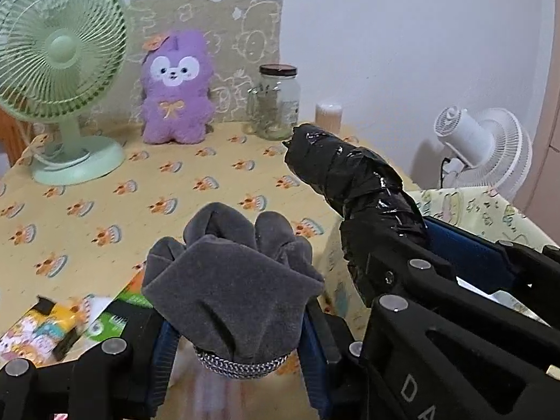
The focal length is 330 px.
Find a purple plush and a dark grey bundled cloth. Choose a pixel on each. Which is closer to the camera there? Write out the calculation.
Purple plush: at (178, 107), depth ≈ 58.1 cm
Dark grey bundled cloth: at (235, 289), depth ≈ 8.7 cm
Depths: 8.7 < 58.1
Closer to the camera: dark grey bundled cloth
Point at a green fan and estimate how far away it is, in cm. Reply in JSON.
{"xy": [52, 47], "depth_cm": 33.7}
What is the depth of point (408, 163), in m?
0.866
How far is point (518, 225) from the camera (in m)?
0.237
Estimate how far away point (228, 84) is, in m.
0.688
